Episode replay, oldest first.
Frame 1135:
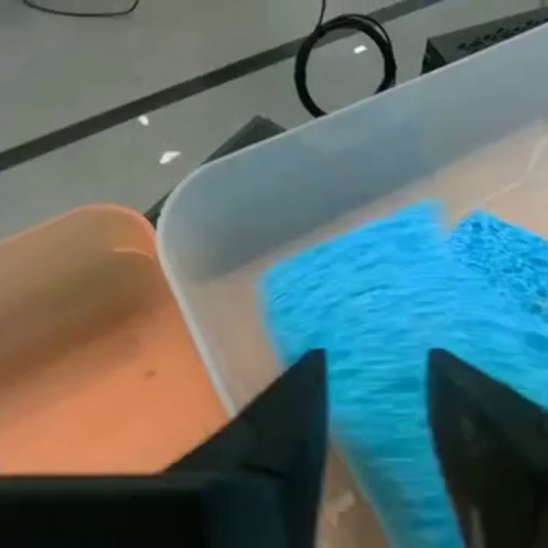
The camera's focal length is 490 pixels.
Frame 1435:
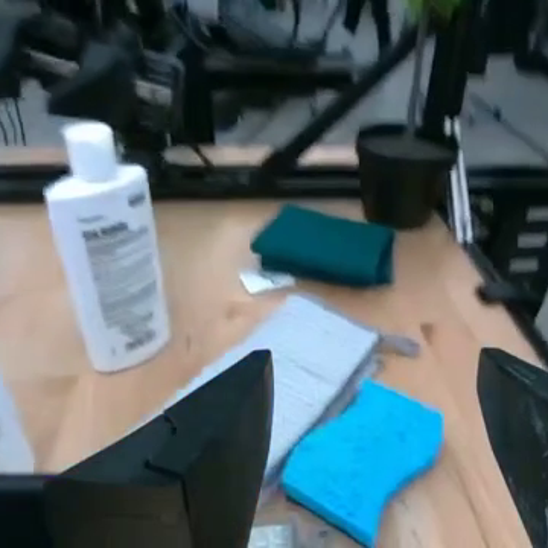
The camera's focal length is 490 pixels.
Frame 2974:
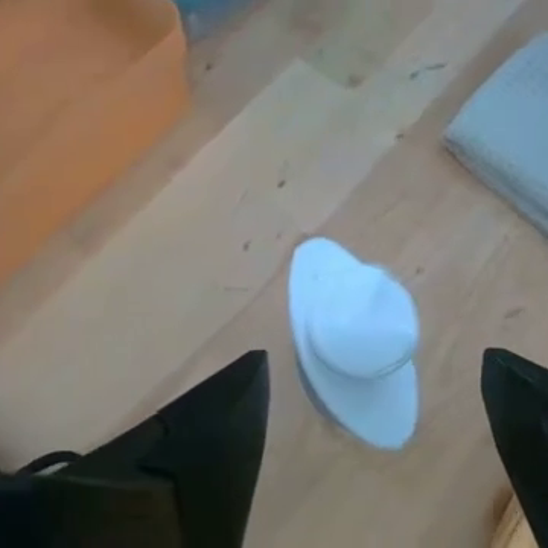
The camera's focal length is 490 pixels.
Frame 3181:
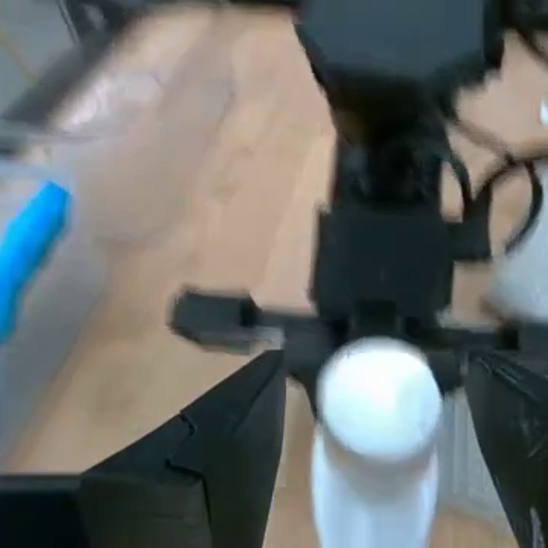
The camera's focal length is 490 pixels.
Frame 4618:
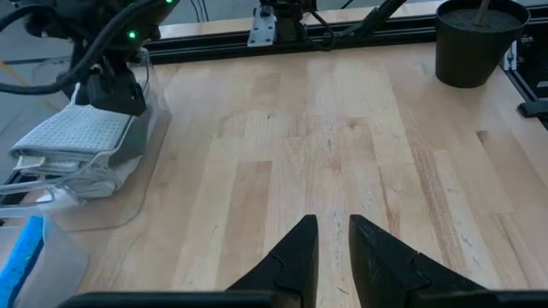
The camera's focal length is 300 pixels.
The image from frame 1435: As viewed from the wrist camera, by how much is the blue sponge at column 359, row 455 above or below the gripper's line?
Down 156 mm.

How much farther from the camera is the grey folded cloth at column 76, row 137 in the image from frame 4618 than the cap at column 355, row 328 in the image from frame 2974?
230 mm.

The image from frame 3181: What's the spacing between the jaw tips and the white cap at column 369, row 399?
36 mm.

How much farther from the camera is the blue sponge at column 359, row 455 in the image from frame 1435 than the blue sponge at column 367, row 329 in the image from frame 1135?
174 mm.

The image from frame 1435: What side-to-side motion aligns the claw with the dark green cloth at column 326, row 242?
Left 12 mm.

